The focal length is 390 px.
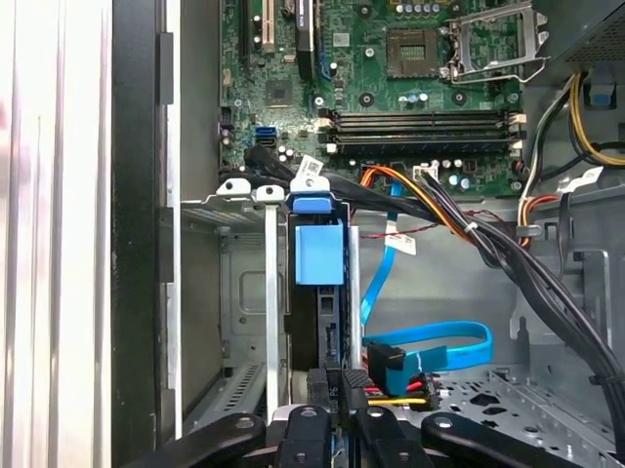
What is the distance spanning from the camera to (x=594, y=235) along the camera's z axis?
0.760 feet

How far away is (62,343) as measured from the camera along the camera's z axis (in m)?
0.34

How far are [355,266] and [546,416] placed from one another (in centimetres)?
15.8

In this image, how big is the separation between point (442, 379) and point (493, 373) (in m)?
0.04

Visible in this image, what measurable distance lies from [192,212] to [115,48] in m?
0.09

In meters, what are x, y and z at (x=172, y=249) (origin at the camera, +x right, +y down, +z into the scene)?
(-0.058, 0.004, 0.163)

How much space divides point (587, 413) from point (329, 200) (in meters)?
0.22

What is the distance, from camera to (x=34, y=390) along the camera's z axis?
0.33m

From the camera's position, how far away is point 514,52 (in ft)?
1.02

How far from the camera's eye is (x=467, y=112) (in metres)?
0.31

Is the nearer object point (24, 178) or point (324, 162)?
point (324, 162)

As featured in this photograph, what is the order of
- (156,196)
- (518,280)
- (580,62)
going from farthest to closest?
(580,62) → (518,280) → (156,196)

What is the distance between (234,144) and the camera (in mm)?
315

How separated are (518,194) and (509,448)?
259mm

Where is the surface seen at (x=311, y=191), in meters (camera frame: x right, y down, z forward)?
(0.000, -0.021, 0.172)

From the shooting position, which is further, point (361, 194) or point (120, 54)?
point (361, 194)

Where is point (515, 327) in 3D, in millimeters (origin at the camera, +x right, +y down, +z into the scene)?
(141, 61, 265)

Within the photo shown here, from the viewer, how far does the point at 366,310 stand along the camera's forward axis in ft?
0.84

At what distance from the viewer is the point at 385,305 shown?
12.89 inches

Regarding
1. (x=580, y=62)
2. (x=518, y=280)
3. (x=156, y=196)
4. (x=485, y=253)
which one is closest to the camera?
(x=156, y=196)

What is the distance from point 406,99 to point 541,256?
15.8cm

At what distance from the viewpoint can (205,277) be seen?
0.28 metres
